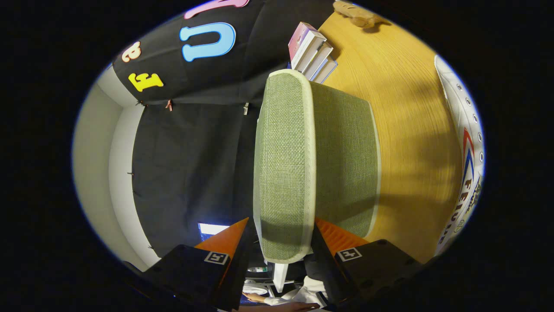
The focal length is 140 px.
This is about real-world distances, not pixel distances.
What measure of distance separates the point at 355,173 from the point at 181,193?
3.781 feet

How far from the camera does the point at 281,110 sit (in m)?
0.121

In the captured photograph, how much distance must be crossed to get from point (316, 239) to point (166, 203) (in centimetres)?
124.4

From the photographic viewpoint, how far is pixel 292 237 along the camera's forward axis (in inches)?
4.25

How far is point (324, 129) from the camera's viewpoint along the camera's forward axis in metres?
0.163

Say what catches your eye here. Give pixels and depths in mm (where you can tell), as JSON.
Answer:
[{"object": "wooden table", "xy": [402, 130]}, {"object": "green fabric storage box", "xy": [346, 160], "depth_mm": 169}]

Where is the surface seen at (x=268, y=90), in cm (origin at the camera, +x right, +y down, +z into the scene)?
(-1.2, -8.3, 12.8)

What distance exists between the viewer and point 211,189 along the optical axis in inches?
37.40

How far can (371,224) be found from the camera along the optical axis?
180 mm

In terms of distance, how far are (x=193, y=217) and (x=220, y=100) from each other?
1.086m

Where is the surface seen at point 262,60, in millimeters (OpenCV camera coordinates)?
(-102, -670, 611)

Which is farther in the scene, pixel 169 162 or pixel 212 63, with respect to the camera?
pixel 169 162

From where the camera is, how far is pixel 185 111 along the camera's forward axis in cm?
93.4

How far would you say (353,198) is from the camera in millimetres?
168

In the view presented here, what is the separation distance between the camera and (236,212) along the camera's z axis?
0.975 meters

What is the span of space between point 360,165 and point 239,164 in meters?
0.934

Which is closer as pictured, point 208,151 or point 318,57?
point 318,57
